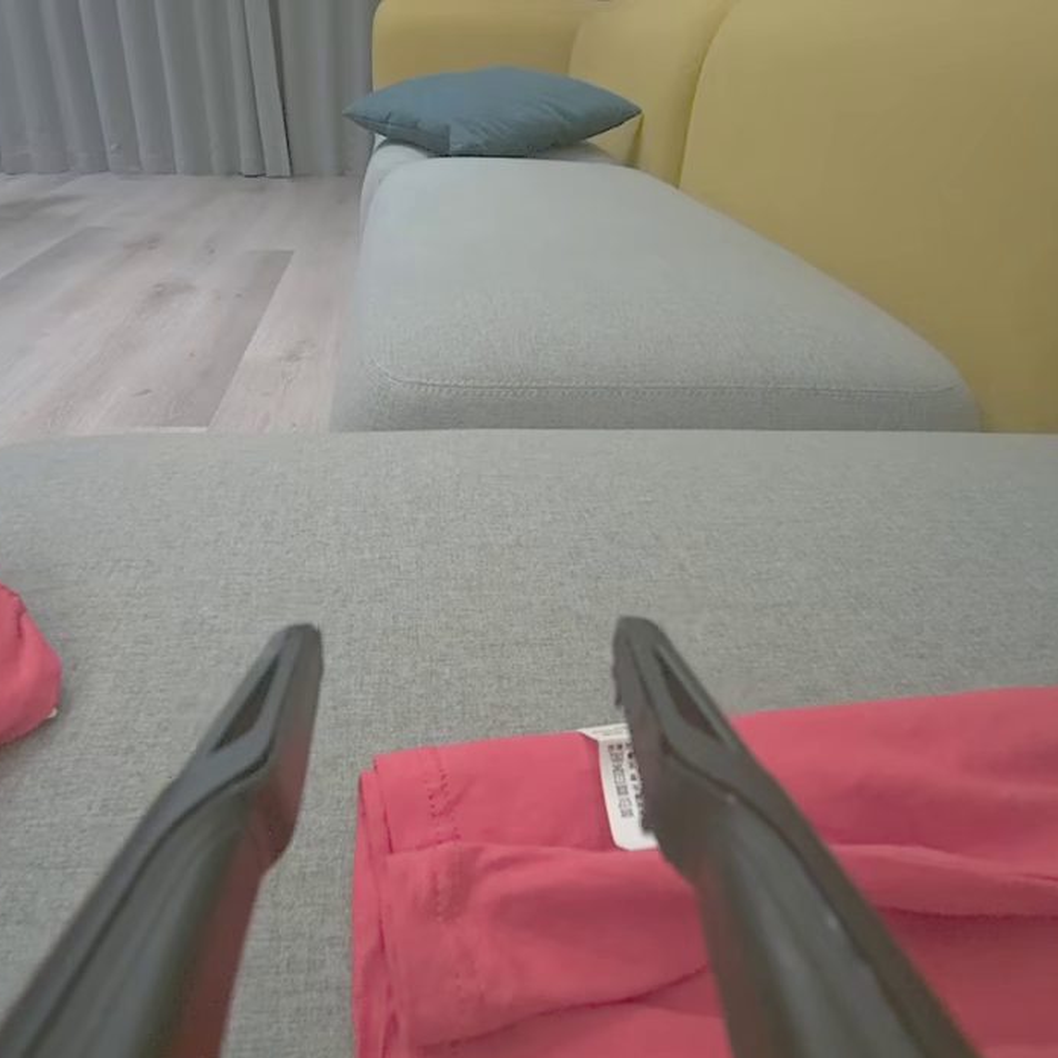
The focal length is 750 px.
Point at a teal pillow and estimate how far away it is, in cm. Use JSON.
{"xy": [494, 111], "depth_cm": 148.0}
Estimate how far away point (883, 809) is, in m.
0.191
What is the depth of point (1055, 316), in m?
0.606
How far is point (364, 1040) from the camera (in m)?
0.162
